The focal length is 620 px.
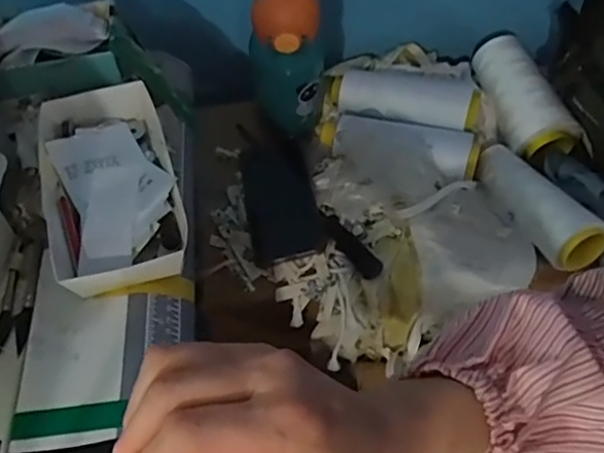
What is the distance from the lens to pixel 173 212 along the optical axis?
461 millimetres

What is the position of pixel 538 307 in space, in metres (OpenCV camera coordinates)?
(0.119, 0.041, 0.316)

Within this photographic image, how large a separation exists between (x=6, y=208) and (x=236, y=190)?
302mm

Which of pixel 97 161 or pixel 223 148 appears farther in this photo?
pixel 223 148

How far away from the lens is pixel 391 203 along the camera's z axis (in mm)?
696

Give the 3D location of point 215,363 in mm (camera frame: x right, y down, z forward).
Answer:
(-34, 53, 240)

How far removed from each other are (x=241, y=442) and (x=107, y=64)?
0.426 m

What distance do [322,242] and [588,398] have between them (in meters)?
0.414

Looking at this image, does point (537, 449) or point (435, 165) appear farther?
point (435, 165)

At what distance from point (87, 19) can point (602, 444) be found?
529 mm

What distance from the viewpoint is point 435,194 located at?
27.22 inches

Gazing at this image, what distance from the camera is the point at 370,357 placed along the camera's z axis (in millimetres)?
776

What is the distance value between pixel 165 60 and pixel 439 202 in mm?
330

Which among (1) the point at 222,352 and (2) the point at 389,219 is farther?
(2) the point at 389,219

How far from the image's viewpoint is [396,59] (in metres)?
0.849

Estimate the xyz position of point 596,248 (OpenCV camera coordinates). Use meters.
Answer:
(0.299, 0.023, 0.638)

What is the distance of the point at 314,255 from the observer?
0.665 meters

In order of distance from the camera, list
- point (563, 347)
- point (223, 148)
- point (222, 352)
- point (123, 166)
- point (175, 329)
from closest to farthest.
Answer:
point (222, 352) < point (563, 347) < point (175, 329) < point (123, 166) < point (223, 148)

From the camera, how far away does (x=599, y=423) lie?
29.5 centimetres

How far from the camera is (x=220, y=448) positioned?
0.211 m

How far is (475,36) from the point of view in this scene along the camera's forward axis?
3.087ft

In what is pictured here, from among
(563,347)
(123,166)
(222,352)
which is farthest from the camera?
(123,166)

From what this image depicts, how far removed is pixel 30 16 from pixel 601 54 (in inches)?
22.57
